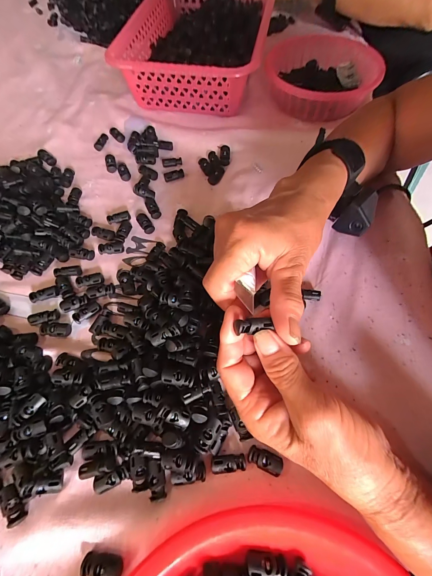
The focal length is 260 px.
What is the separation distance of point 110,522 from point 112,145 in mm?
441

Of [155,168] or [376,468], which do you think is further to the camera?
[155,168]

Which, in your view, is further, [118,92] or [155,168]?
[118,92]

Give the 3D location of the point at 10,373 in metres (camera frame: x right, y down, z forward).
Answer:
(-0.183, 0.076, 0.235)

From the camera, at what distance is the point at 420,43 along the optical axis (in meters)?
0.505

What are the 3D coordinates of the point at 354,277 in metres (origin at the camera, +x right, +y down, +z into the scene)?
(0.152, -0.011, 0.289)

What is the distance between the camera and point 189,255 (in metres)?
0.282

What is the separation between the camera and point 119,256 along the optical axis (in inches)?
12.15

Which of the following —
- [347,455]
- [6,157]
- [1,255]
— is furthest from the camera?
[6,157]

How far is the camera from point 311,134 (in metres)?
0.380

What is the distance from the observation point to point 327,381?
0.799 ft

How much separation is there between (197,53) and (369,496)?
1.853 feet

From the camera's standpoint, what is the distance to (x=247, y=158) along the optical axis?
37.1 cm

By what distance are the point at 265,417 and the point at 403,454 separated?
0.133 meters

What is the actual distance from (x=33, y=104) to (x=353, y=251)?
55.5cm

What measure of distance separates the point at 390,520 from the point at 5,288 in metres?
0.386

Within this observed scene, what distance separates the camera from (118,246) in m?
0.308

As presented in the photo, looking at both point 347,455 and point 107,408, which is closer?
point 347,455

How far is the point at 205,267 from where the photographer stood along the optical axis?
0.913ft

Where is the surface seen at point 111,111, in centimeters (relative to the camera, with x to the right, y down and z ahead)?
(-16.6, -28.0, 41.9)

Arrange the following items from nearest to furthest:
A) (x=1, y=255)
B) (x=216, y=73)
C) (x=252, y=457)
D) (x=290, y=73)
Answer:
(x=252, y=457) → (x=1, y=255) → (x=216, y=73) → (x=290, y=73)

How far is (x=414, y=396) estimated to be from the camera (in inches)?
9.29

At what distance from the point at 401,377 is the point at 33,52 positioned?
78.7 cm
